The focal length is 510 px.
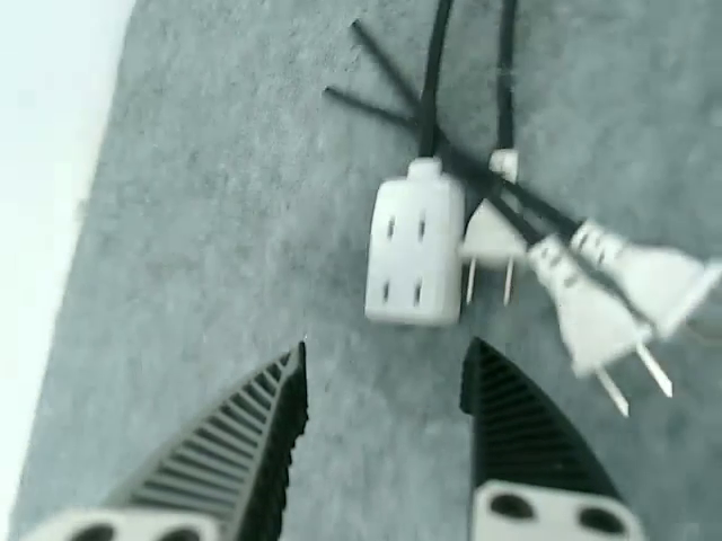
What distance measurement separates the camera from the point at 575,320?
158mm

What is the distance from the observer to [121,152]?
1.079ft

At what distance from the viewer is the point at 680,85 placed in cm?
16.3

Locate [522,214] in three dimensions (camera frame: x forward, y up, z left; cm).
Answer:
(18.0, 2.0, -5.8)

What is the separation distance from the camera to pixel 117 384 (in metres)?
0.296

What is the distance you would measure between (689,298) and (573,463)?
92 mm

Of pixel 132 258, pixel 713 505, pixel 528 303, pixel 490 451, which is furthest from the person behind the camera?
pixel 132 258

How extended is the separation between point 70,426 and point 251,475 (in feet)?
0.947

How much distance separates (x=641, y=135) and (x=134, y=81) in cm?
29.8

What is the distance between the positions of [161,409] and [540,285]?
0.677ft

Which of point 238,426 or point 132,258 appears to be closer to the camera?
point 238,426

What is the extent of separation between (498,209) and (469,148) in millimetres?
33

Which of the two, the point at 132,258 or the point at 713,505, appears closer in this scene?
the point at 713,505

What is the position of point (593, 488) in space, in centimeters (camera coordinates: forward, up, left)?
(7.9, -3.4, -3.6)

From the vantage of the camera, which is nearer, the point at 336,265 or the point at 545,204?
the point at 545,204

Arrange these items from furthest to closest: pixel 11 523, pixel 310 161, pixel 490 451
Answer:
pixel 11 523 > pixel 310 161 > pixel 490 451

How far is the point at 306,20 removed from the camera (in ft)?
0.838

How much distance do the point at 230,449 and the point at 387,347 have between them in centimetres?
12.1

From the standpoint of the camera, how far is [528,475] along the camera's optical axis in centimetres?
8.2

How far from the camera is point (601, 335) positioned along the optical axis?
0.502 ft

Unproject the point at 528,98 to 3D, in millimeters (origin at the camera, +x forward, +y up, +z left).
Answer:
(189, 64, -63)

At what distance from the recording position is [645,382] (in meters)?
0.157

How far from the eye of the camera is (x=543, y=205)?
0.174 meters
